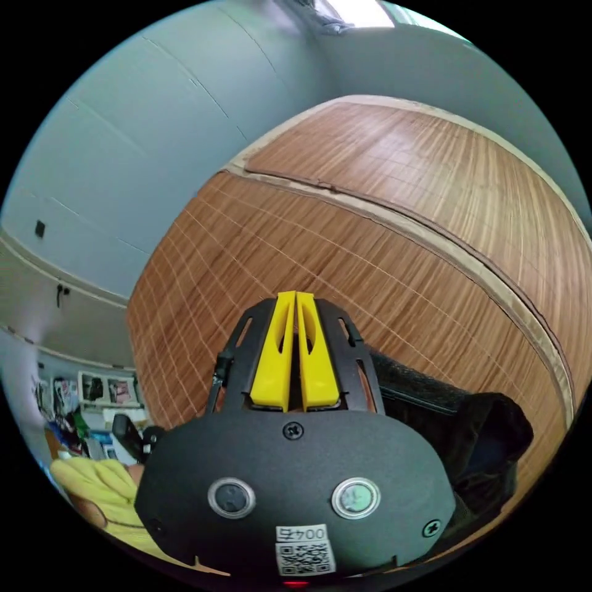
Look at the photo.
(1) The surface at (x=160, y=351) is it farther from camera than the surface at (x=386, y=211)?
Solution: Yes
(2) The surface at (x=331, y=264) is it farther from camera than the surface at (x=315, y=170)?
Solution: No
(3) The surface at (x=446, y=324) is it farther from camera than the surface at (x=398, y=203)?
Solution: No
